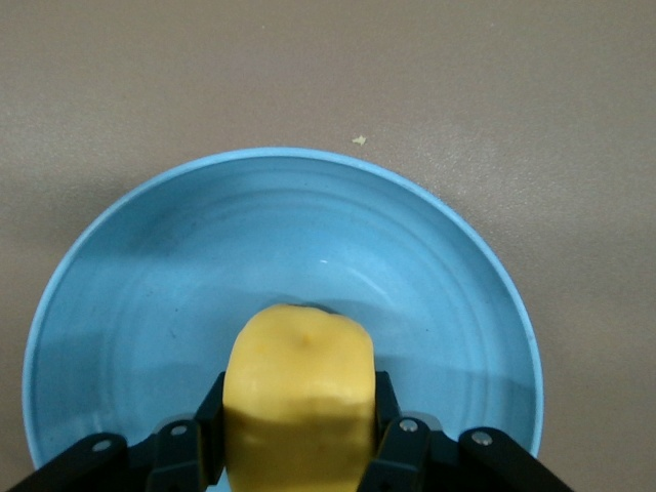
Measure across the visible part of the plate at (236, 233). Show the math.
Physical size: about 17.7 cm
Edge pixels: (37, 309), (520, 297)
Size in pixels = sqrt((520 - 37)^2 + (309 - 297)^2) = 483 px
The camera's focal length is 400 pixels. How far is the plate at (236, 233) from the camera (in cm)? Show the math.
Depth = focal length * physical size / size in pixels = 400 * 17.7 / 483 = 14.7 cm
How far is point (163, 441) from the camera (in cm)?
11.0
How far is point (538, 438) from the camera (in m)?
0.145
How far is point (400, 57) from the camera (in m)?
0.157
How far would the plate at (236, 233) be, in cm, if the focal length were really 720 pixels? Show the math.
Depth = focal length * physical size / size in pixels = 720 * 17.7 / 483 = 26.4 cm
